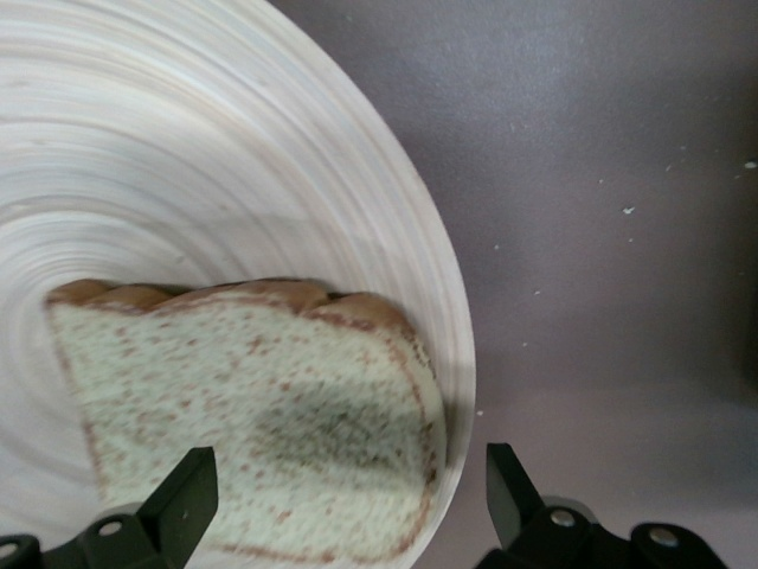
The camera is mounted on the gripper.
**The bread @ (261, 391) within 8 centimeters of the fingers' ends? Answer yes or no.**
yes

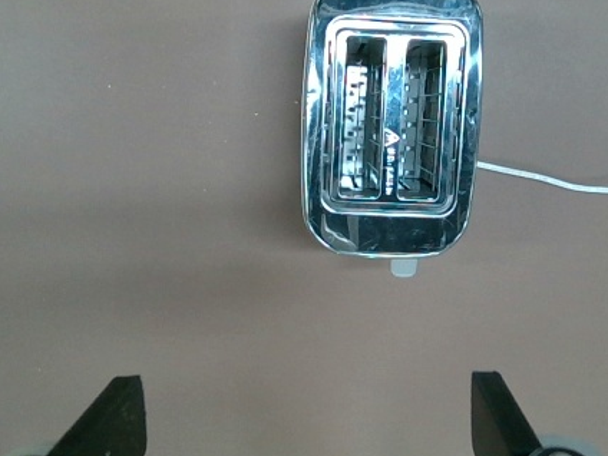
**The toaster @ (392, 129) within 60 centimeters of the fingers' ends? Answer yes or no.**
yes

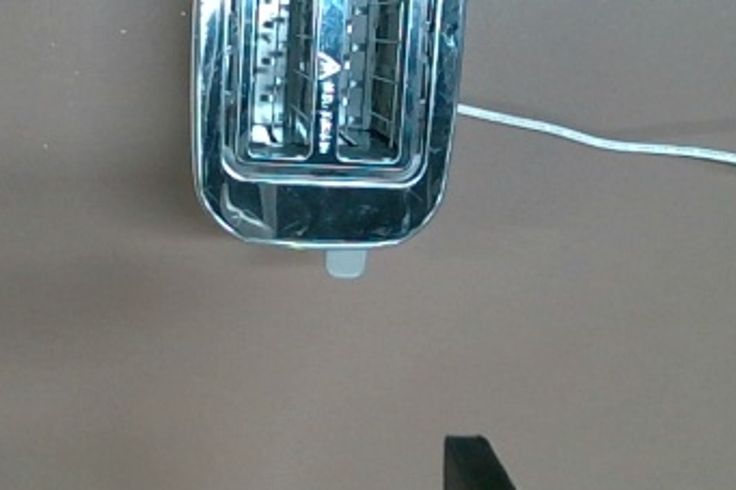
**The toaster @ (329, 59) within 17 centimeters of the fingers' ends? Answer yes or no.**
no

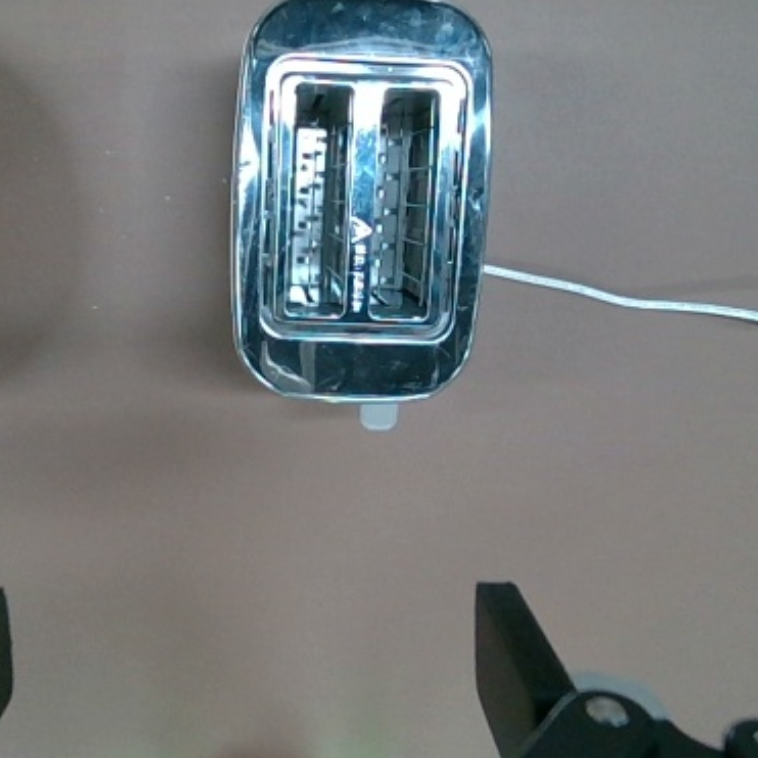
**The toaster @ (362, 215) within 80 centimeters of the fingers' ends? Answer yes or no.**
yes

